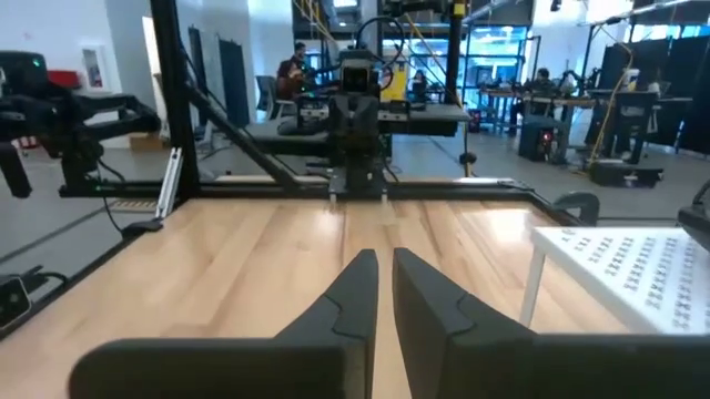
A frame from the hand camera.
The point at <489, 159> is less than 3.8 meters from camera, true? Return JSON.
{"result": false}

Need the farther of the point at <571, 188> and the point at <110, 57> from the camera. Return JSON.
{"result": "point at <110, 57>"}

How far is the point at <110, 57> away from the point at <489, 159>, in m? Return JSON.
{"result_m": 5.18}

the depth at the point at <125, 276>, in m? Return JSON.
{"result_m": 0.47}

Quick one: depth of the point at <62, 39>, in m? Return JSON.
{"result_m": 4.39}

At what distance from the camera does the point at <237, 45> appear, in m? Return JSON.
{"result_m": 5.21}

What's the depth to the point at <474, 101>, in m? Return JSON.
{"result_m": 5.36}

